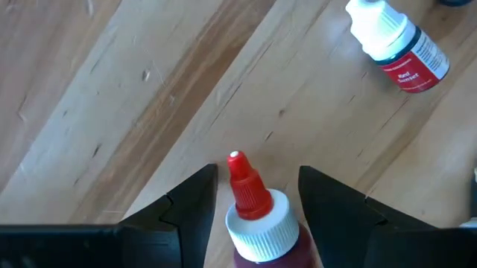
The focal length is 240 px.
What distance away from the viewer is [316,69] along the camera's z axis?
0.101 metres

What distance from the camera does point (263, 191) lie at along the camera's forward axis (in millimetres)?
98

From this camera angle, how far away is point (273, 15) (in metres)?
0.092

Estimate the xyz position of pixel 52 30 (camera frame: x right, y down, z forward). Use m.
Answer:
(-0.063, -0.035, 0.080)

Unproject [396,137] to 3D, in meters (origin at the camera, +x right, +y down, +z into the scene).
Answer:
(0.078, 0.001, 0.119)

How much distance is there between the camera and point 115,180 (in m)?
0.098

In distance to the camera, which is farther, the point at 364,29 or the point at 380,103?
the point at 380,103

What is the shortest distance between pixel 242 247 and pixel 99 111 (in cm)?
7.6

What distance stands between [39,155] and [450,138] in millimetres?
191

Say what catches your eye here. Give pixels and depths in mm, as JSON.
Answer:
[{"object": "red food coloring bottle", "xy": [261, 223], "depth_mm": 94}]

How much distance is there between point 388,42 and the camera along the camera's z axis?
0.088 meters

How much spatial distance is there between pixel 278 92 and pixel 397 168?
0.258ft

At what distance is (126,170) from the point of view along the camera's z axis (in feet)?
0.322

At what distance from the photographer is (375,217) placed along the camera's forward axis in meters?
0.063

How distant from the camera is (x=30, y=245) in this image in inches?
1.35

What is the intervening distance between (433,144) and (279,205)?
0.303 feet
